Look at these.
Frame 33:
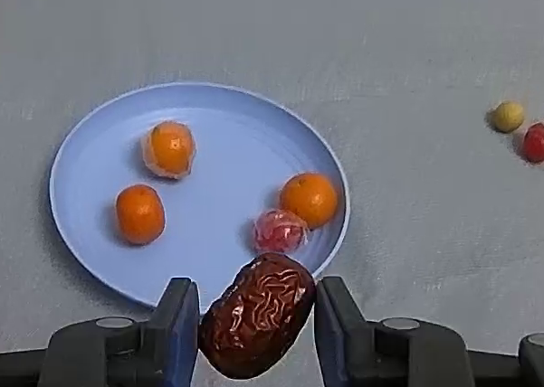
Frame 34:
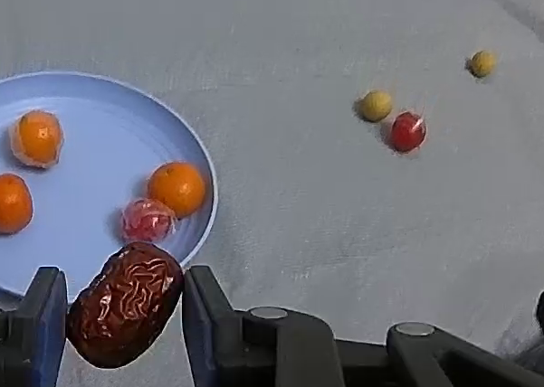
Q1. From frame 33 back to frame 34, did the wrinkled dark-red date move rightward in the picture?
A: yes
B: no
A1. B

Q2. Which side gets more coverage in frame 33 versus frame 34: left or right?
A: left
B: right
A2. A

